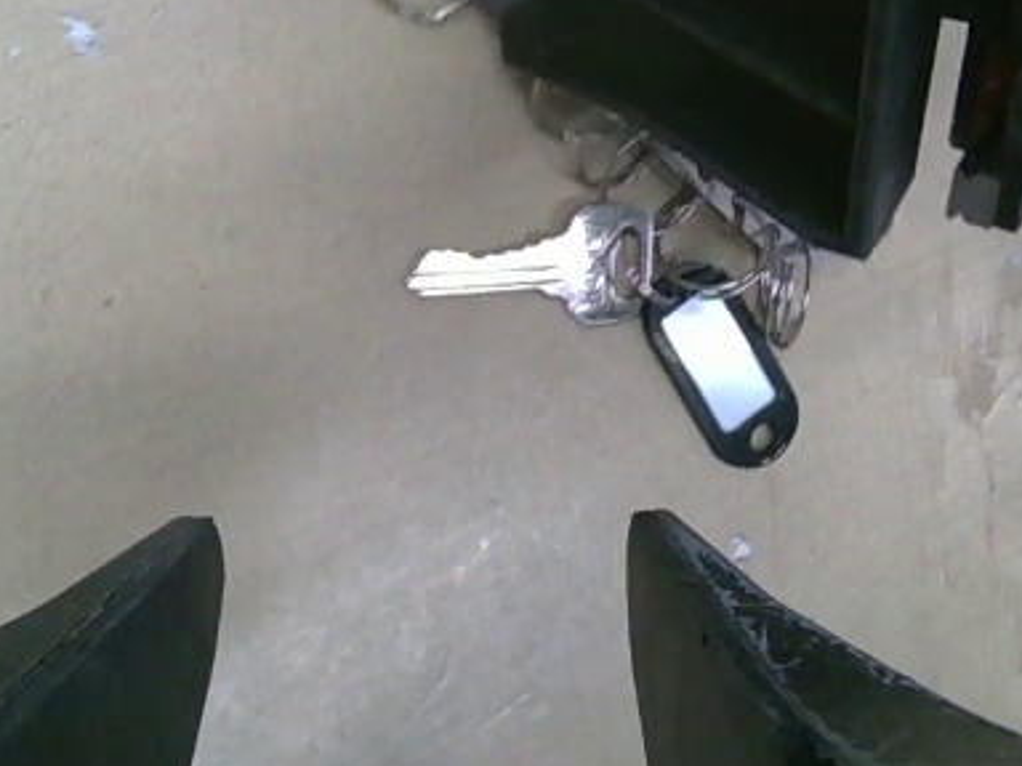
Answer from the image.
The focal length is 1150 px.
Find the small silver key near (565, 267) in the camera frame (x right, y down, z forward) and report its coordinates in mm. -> (16, -15, 228)
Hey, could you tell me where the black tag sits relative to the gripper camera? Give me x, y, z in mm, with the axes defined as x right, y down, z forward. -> (47, 2, 237)
